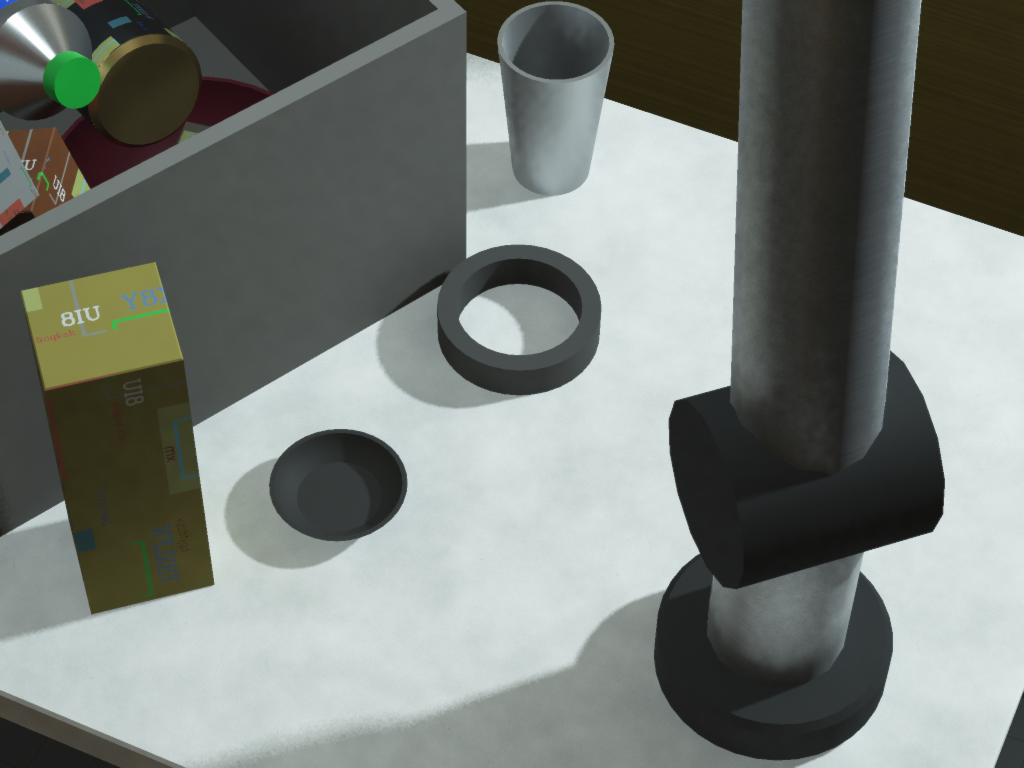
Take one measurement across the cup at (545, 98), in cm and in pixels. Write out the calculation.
Real size ≈ 6.1 cm
Edge pixels: (504, 98), (603, 98)
Apparent size = 603 − 504 = 99 px
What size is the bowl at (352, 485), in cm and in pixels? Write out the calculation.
Real size ≈ 7.9 cm
Edge pixels: (269, 485), (407, 485)
Apparent size = 407 − 269 = 138 px
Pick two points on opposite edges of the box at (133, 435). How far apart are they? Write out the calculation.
Real size ≈ 7.1 cm
Edge pixels: (54, 452), (191, 423)
Apparent size = √((191 − 54)² + (452 − 423)²) = 140 px
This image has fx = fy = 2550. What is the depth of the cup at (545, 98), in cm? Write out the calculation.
Distance = focal length × real size ÷ apparent size = 2550 × 6.1 ÷ 99 = 157.1 cm
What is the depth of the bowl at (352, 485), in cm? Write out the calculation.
Distance = focal length × real size ÷ apparent size = 2550 × 7.9 ÷ 138 = 146.0 cm
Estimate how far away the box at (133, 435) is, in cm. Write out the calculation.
Distance = focal length × real size ÷ apparent size = 2550 × 7.1 ÷ 140 = 129.3 cm
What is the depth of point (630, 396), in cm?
153.0
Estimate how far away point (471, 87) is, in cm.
168.8
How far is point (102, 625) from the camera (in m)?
1.42
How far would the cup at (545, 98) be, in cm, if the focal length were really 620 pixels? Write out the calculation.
Distance = focal length × real size ÷ apparent size = 620 × 6.1 ÷ 99 = 38.2 cm
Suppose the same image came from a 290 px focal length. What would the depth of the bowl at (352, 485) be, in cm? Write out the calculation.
Distance = focal length × real size ÷ apparent size = 290 × 7.9 ÷ 138 = 16.6 cm
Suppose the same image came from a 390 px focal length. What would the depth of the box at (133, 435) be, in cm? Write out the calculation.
Distance = focal length × real size ÷ apparent size = 390 × 7.1 ÷ 140 = 19.8 cm
